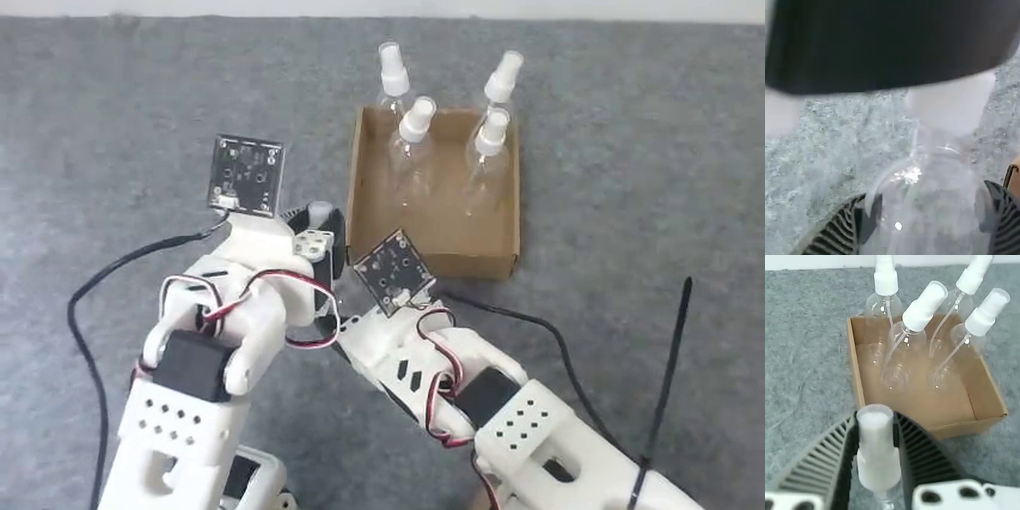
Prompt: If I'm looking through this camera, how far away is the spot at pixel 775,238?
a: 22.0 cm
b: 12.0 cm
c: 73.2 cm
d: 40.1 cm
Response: a

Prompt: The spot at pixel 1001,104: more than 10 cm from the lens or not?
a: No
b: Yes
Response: b

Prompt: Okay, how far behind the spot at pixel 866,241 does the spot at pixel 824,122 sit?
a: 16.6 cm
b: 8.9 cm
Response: a

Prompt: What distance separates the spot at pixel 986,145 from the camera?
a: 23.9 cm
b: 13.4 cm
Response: a

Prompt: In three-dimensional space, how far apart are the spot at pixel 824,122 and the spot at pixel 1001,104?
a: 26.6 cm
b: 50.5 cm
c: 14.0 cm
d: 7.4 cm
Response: c

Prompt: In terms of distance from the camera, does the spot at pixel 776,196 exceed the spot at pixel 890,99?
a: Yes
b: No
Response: b

